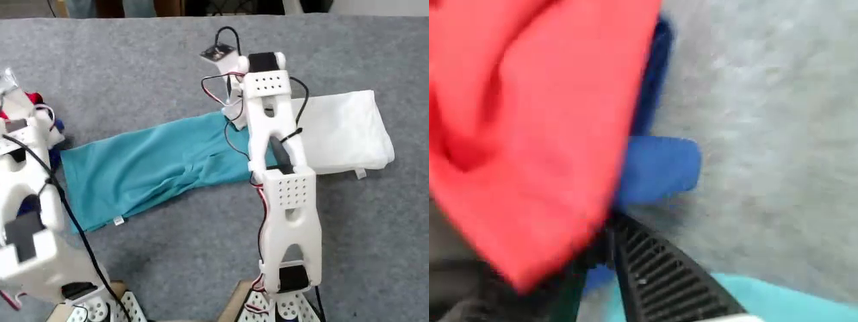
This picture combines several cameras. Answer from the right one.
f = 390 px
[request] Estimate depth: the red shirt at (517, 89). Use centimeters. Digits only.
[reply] 9.5
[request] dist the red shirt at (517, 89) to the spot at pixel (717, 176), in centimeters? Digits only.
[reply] 10.2
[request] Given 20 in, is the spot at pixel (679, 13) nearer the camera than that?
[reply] Yes
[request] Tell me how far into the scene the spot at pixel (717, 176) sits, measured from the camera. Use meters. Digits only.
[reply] 0.171
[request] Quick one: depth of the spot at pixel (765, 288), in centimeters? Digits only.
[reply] 17.3
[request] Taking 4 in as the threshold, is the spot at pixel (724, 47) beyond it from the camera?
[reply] Yes
